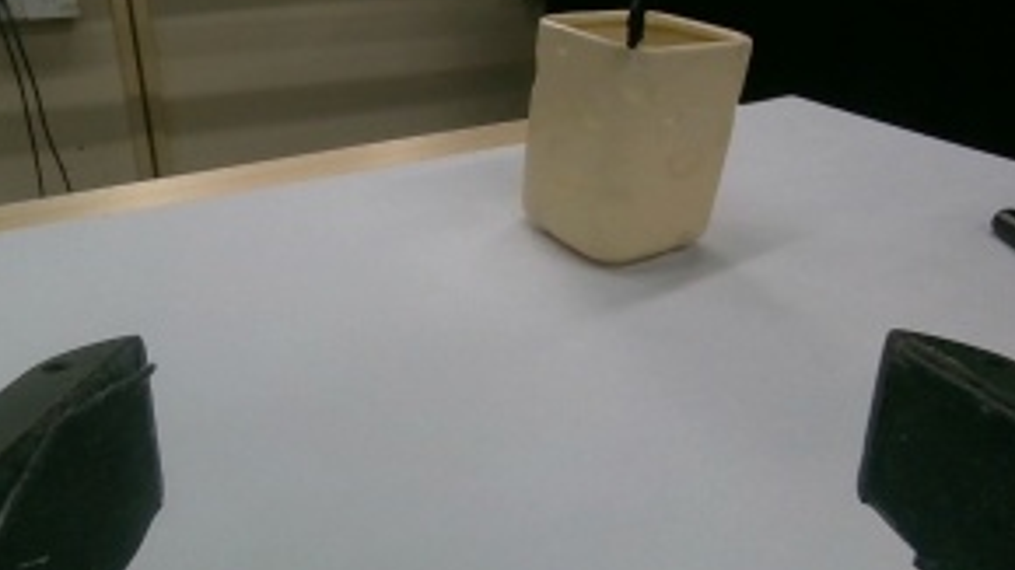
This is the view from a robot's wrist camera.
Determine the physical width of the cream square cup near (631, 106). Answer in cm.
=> approximately 10 centimetres
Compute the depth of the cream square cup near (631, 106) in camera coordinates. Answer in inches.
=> approximately 13 inches
